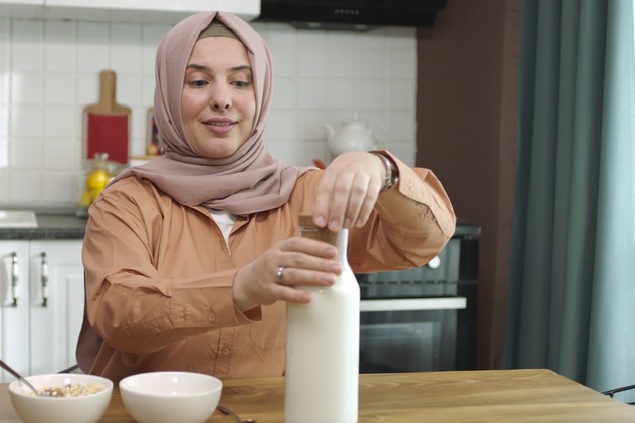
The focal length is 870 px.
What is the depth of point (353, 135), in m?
3.123
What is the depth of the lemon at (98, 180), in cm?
291.6
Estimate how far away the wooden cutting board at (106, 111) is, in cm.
311.1
